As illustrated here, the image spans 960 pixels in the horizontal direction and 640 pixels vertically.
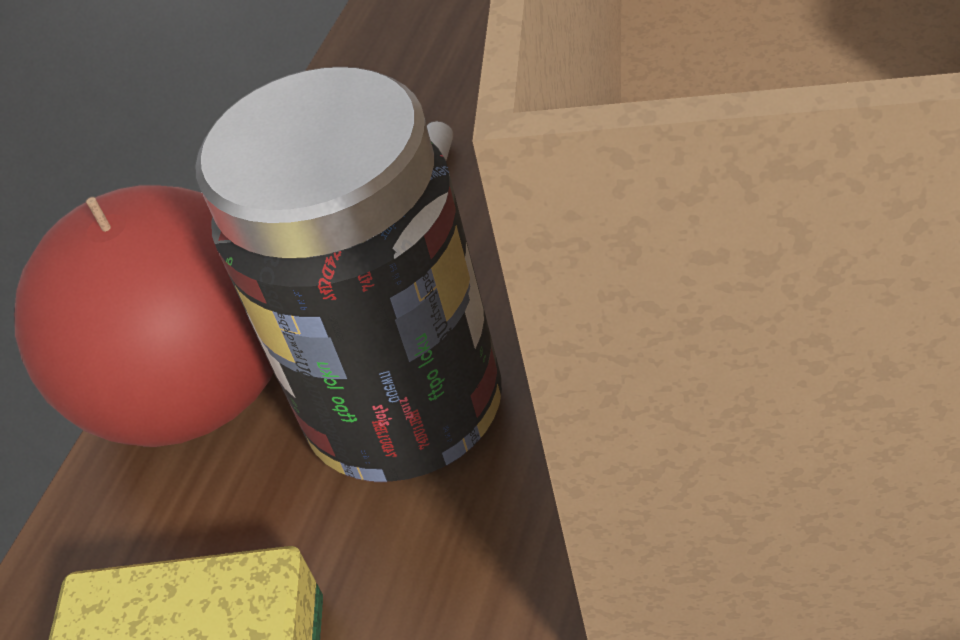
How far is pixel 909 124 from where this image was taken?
0.512ft

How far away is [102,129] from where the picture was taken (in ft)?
6.772

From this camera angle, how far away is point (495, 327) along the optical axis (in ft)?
1.220

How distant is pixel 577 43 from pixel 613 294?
0.105 metres

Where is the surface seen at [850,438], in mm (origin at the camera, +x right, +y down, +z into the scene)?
(64, 21, 207)

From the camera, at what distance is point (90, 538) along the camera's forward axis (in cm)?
34.4

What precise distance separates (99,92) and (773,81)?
1.919 m

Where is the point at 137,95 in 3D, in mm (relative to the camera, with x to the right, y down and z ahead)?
(-606, -397, 2116)

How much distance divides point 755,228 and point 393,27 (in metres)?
0.348

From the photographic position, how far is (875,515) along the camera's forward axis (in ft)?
0.734

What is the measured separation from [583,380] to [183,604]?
0.144 meters

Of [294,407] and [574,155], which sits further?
[294,407]

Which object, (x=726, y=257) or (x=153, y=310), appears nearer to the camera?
(x=726, y=257)

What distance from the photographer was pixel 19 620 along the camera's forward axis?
0.330 m

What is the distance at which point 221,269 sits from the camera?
324 mm

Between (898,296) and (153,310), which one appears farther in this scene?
(153,310)

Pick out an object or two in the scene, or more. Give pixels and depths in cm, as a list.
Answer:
- jar (354, 269): 27.4 cm

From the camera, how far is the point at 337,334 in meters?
0.287
